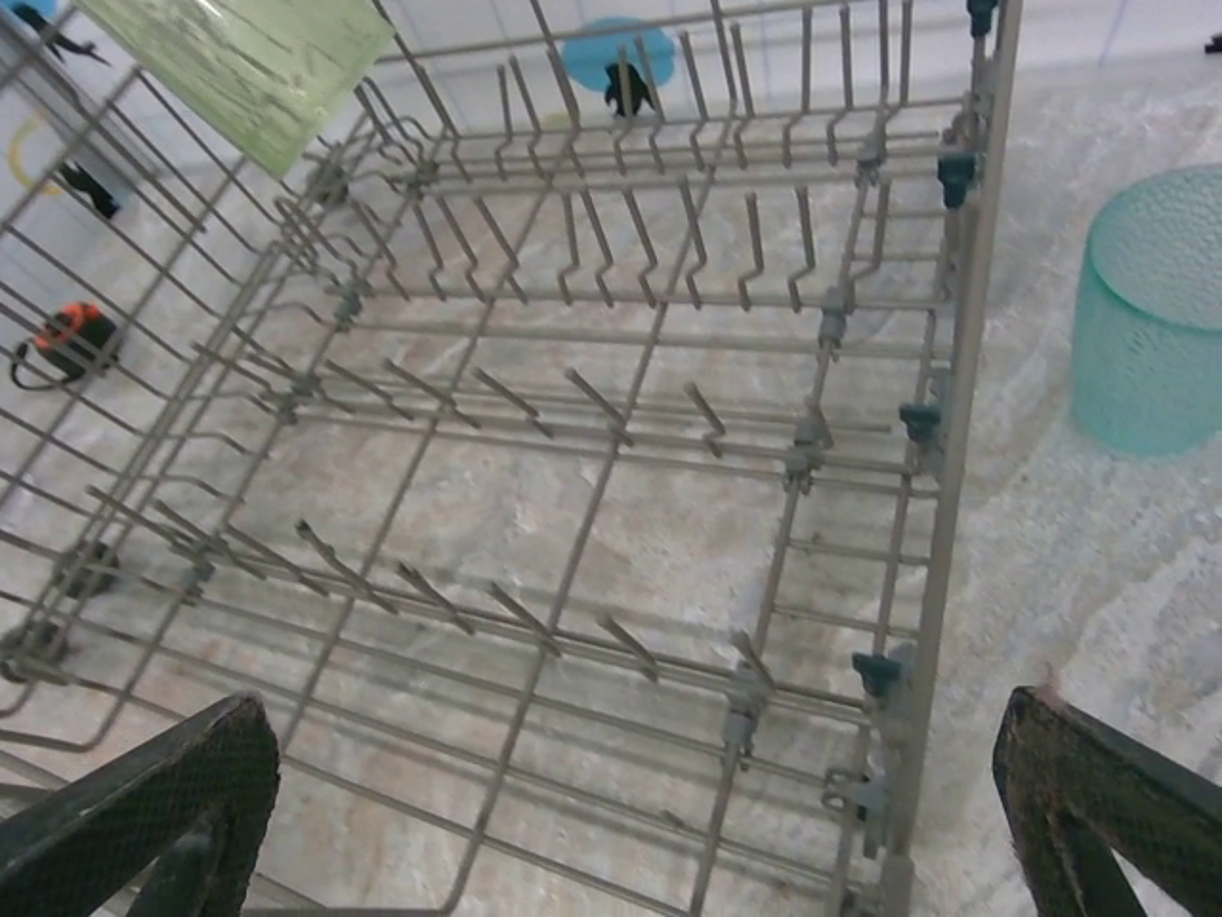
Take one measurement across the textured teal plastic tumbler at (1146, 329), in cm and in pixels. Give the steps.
Actual span ≈ 10.8 cm
Opposite edges: (1146, 180), (1146, 453)
Apparent span = 453 - 180 = 273 px
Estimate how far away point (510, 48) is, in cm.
56.5
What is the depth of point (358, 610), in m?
0.399
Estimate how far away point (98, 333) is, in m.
0.591
